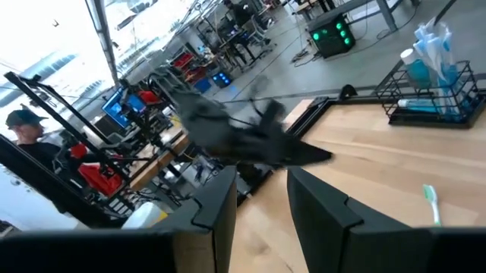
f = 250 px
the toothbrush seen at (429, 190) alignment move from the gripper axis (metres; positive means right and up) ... (0.304, -0.177)
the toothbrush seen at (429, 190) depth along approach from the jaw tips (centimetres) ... 25.5
